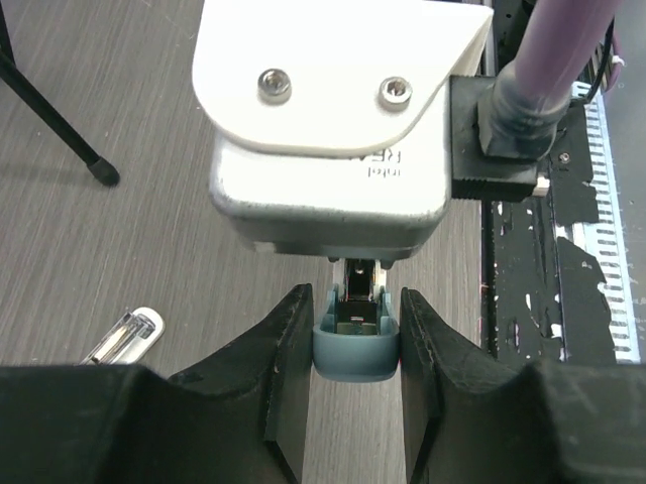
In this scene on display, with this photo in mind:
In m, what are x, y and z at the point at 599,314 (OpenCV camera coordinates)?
(0.246, 0.064, 0.366)

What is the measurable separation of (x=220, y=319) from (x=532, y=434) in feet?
1.167

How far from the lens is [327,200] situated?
7.3cm

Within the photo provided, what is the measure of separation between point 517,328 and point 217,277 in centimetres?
26.6

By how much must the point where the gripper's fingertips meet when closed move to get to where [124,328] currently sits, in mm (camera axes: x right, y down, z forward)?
(-164, 49, 204)

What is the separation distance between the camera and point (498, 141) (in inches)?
2.81

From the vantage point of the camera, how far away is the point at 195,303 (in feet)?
1.258

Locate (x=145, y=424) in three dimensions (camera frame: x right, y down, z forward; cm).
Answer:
(-1.7, 1.8, 4.3)

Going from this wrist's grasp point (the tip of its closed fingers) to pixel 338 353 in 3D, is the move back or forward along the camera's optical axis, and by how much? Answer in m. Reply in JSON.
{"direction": "back", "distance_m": 0.021}

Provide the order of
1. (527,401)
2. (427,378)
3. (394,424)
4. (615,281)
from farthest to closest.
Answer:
1. (615,281)
2. (394,424)
3. (427,378)
4. (527,401)

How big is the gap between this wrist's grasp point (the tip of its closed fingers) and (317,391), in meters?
0.230

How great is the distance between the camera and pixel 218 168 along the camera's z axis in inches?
3.02

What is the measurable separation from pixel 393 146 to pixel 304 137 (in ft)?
0.049

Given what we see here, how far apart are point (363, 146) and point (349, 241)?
20 mm

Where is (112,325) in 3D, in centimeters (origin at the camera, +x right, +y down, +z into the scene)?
(-17.5, 7.0, 37.9)

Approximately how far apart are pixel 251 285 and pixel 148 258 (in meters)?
0.095

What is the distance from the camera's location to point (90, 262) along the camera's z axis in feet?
1.308

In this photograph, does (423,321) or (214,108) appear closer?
(214,108)

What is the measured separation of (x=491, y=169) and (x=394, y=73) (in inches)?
0.93

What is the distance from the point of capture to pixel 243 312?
379 mm

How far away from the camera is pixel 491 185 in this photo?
7.5 cm

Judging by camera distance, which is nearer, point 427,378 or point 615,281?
point 427,378

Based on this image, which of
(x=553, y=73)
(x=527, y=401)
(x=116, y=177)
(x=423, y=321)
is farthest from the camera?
(x=116, y=177)

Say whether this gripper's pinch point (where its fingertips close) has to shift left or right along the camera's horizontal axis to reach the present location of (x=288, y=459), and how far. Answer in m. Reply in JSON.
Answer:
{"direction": "left", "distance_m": 0.018}

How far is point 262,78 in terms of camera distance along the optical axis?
72 millimetres

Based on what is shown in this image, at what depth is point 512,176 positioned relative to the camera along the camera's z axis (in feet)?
0.241

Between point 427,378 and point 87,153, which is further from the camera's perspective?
point 87,153
